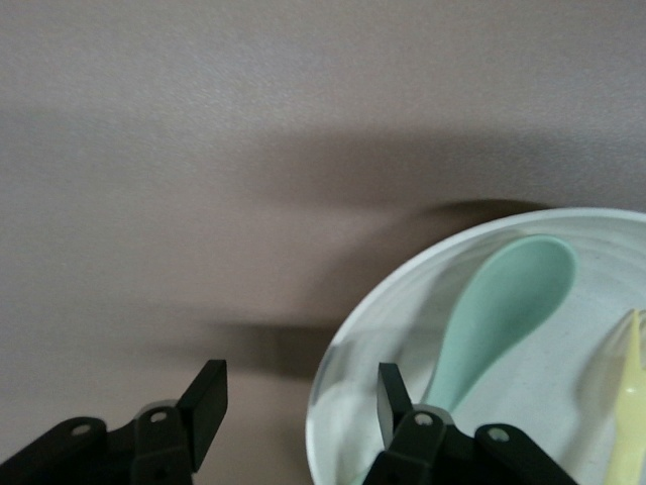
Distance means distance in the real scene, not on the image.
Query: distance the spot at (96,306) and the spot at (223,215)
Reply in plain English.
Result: The 3D distance between the spot at (96,306) and the spot at (223,215) comes to 7.5 centimeters.
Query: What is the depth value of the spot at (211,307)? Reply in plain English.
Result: The scene depth at the spot at (211,307) is 17.5 centimeters.
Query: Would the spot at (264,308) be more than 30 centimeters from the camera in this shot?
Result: No.
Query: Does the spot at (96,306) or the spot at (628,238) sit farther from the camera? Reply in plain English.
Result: Of the two, the spot at (96,306) and the spot at (628,238), the farther is the spot at (96,306).
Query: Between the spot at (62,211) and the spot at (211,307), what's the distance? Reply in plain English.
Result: A straight line from the spot at (62,211) to the spot at (211,307) would be 7.5 centimeters long.
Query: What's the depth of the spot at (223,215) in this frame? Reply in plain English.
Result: The depth of the spot at (223,215) is 16.4 centimeters.
